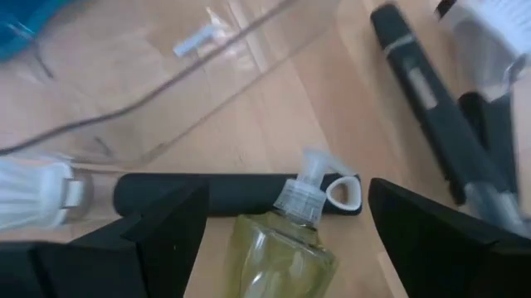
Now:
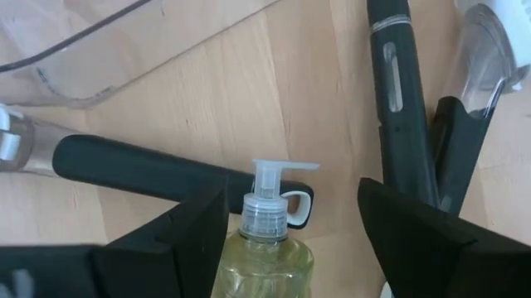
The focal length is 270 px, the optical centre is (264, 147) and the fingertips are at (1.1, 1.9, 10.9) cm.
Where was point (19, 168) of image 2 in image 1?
[84, 214]
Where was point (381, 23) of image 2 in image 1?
[393, 45]
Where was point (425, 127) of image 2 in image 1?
[462, 116]
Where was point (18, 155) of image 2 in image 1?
[83, 200]
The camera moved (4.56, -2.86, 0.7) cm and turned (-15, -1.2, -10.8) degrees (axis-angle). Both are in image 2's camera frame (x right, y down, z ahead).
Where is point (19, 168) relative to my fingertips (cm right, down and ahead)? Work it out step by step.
In image 1: (84, 214)
Lens distortion: small
Without the rotation = (84, 214) rotated by (15, 1.2, 10.8) degrees = (92, 109)
Shift in x = 92 - 19 = 73 px
Pixels from centre = 92 - 264 = -172 px
Depth = (focal length · move right - pixels from centre · move ahead) / shift = (270 · 4.56 - (-172) · 0.7) / 73 = (1231.2 - (-120.4)) / 73 = 1351.6 / 73 = 18.5 cm
Right of the camera ≈ -17.0 cm
Down from the camera ≈ 1.5 cm
From the fingertips = (right, down, depth) - fingertips = (-17.0, 1.5, 18.5) - (1.1, 1.9, 10.9) = (-18.1, -0.4, 7.6) cm
Would the fingertips close on that exact spot? no
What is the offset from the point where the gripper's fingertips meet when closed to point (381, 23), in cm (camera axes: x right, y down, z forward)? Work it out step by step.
In image 1: (393, 45)
Lens distortion: small
Without the rotation = (393, 45) rotated by (15, 1.2, 10.8) degrees = (445, -16)
Shift in x = 445 - 381 = 64 px
Pixels from centre = 445 - 264 = 181 px
Depth = (focal length · move right - pixels from centre · move ahead) / shift = (270 · 4.56 - 181 · 0.7) / 64 = (1231.2 - 126.7) / 64 = 1104.5 / 64 = 17.3 cm
Right of the camera = (x - centre x) · depth / focal length = (381 - 264) · 17.3 / 270 = 7.5 cm
Down from the camera = (y - centre y) · depth / focal length = (23 - 147) · 17.3 / 270 = -7.9 cm
From the fingertips = (right, down, depth) - fingertips = (7.5, -7.9, 17.3) - (1.1, 1.9, 10.9) = (6.4, -9.8, 6.4) cm
Would the fingertips close on that exact spot? no
